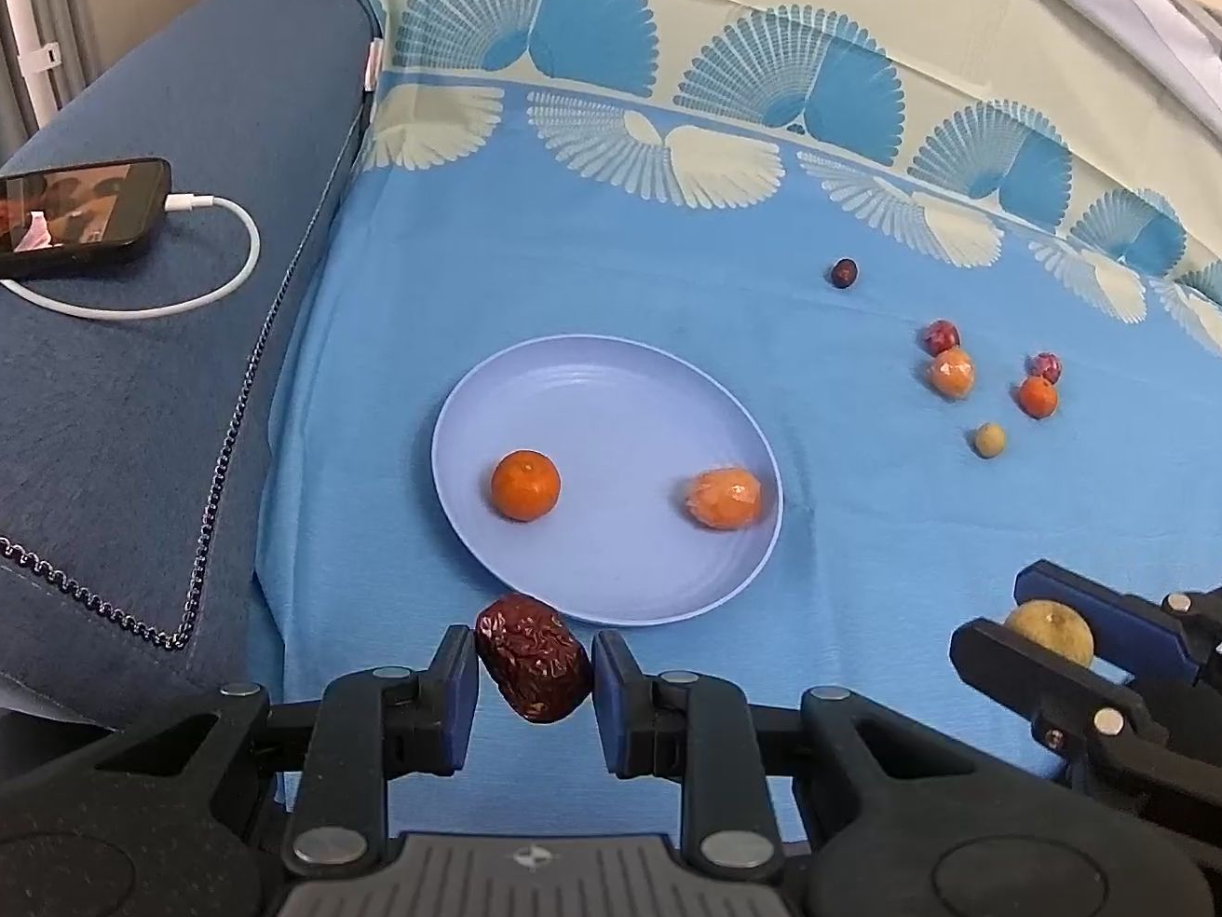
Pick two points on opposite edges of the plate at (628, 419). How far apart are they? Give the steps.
Physical size ≈ 19.7 cm
Opposite edges: (446, 399), (767, 559)
Size in the image = sqrt((767 - 446)^2 + (559 - 399)^2) = 359 px
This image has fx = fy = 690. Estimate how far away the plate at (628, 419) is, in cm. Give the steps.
Distance from the camera = focal length * physical size / size in the image = 690 * 19.7 / 359 = 37.9 cm
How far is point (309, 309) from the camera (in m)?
0.428
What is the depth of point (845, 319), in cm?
52.3
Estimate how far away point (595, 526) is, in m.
0.374
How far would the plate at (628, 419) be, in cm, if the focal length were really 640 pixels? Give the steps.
Distance from the camera = focal length * physical size / size in the image = 640 * 19.7 / 359 = 35.1 cm
